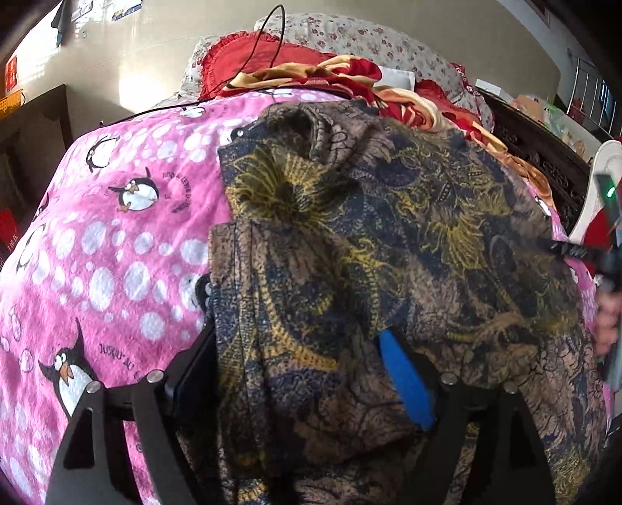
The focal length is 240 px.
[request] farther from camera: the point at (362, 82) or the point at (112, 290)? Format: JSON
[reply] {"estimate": "point at (362, 82)"}
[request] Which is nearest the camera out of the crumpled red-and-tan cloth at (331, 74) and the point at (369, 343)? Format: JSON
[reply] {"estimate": "point at (369, 343)"}
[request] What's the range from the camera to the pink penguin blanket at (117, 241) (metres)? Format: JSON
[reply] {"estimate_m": 0.112}
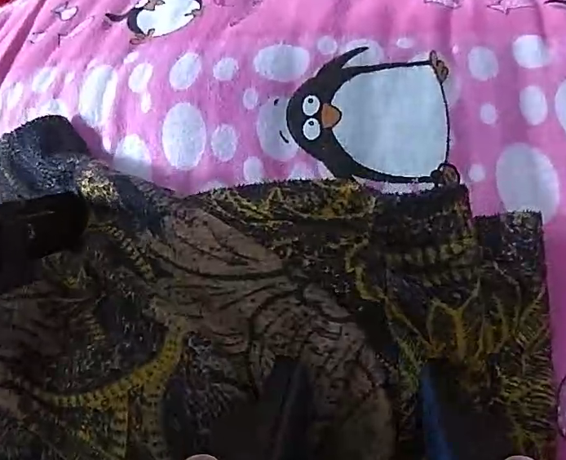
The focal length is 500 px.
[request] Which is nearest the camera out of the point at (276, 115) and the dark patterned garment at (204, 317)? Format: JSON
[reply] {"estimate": "dark patterned garment at (204, 317)"}
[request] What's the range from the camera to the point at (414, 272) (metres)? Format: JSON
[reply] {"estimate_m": 0.106}
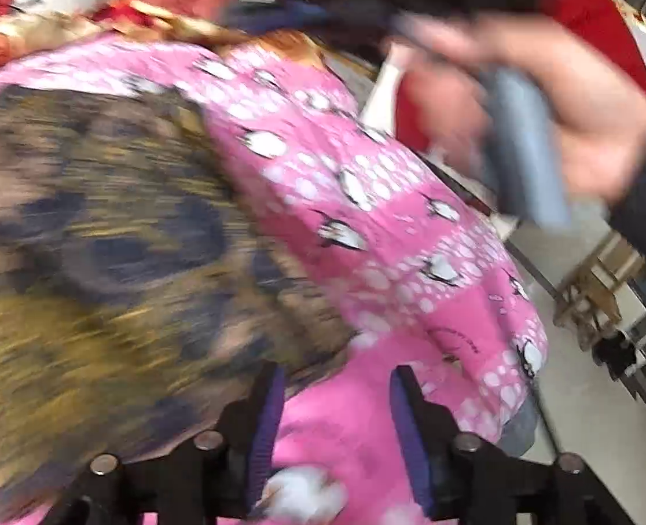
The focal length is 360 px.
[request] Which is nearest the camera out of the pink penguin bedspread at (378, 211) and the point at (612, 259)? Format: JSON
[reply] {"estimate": "pink penguin bedspread at (378, 211)"}
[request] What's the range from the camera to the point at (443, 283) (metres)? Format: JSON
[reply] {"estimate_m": 0.339}
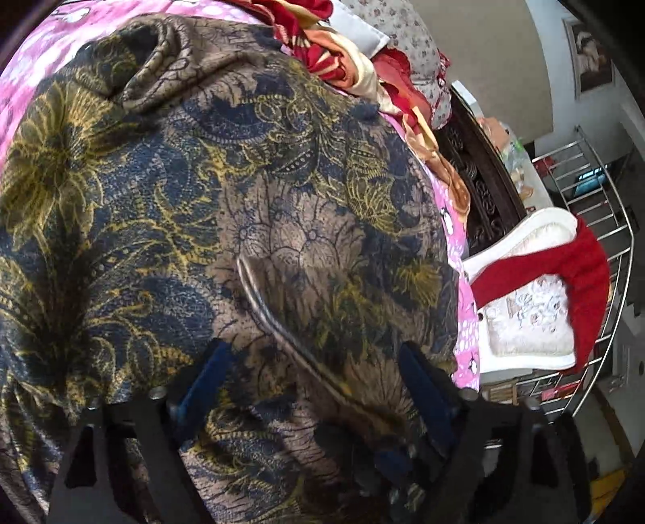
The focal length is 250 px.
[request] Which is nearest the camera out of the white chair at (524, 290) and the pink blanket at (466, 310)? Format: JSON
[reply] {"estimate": "pink blanket"}
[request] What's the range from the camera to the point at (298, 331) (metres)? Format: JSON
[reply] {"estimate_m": 0.138}
